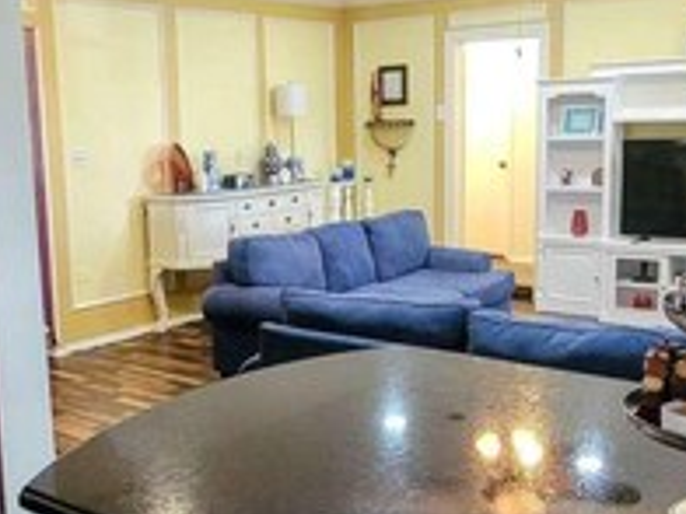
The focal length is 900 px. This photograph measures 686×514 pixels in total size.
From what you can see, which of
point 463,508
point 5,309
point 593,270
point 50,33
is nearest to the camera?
point 463,508

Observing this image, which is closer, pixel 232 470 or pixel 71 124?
pixel 232 470

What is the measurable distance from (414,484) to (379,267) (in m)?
4.47

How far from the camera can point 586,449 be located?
154 cm

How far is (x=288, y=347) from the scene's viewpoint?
3416 mm

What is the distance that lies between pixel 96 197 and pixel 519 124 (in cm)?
403

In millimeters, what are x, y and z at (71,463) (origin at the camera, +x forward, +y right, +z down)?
(1482, -462, 348)

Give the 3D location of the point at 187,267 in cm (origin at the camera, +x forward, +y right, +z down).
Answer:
(636, -114, 8)

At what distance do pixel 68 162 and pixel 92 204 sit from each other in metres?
0.35

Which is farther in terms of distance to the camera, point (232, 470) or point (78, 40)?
point (78, 40)

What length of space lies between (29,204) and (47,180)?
267 cm

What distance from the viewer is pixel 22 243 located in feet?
10.3

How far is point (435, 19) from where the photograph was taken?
299 inches

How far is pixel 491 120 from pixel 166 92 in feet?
10.5

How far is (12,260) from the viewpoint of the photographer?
3.10 m

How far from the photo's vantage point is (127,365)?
5.50m

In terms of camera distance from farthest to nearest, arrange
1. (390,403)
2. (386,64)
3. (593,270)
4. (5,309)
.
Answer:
(386,64) > (593,270) > (5,309) > (390,403)

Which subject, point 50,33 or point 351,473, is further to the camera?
point 50,33

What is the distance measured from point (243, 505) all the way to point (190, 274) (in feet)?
18.3

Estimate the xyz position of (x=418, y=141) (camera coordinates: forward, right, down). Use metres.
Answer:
(7.85, 0.62, -1.00)

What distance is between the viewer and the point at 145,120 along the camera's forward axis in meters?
6.32

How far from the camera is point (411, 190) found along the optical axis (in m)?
7.94

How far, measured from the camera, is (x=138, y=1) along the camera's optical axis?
6171mm
